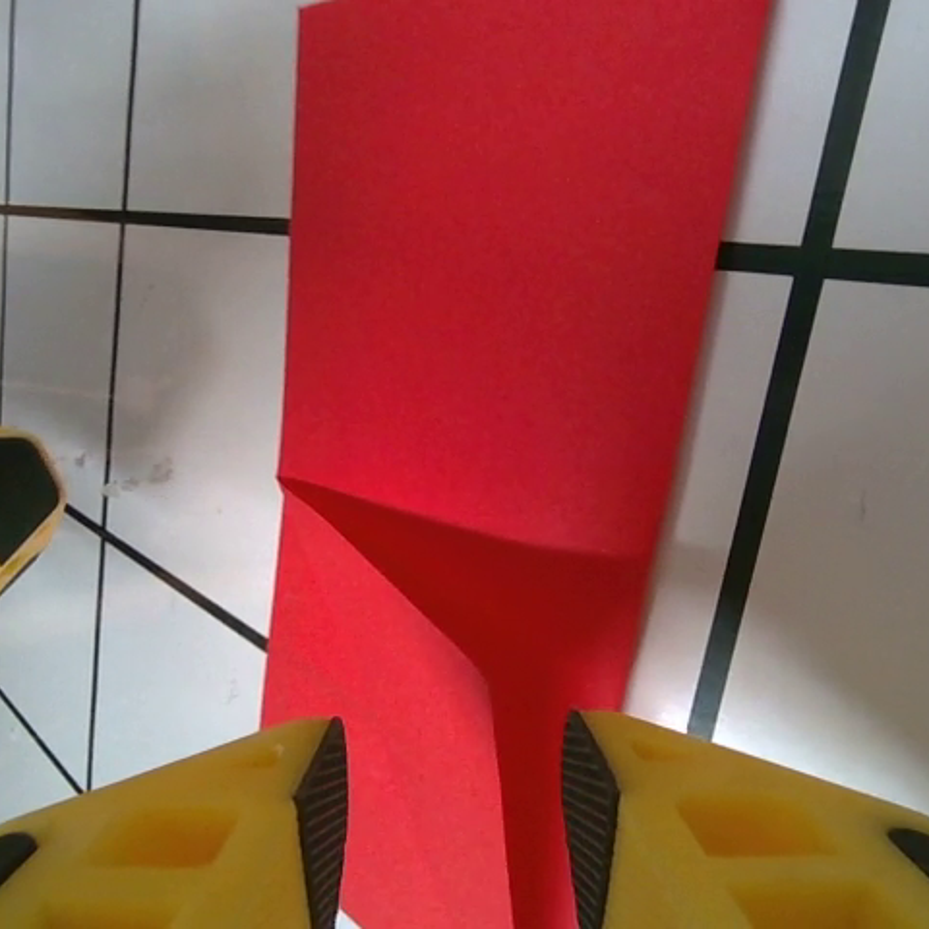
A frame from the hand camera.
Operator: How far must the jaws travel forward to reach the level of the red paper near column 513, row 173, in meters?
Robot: 0.073 m.
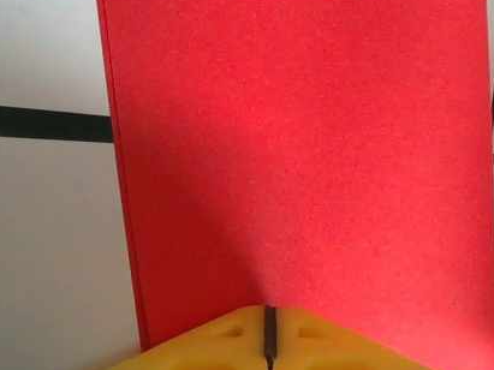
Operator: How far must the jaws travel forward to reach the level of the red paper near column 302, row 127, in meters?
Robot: 0.018 m.
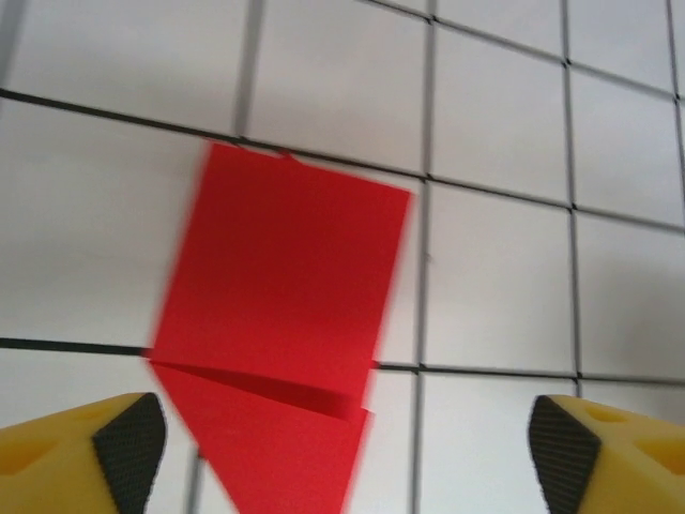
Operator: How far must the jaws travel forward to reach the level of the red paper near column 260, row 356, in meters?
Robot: 0.073 m.
